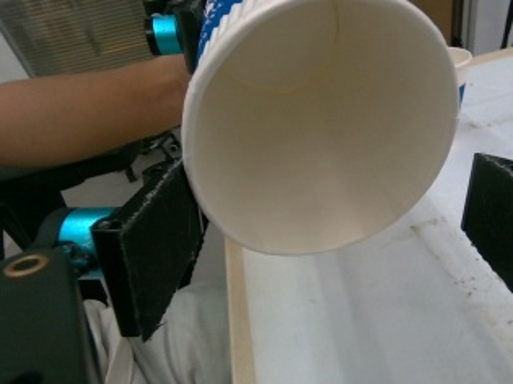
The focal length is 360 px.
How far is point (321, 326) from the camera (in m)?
0.230
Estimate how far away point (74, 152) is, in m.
0.366
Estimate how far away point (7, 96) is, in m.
0.335
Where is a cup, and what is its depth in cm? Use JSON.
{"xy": [320, 117], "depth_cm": 15.3}
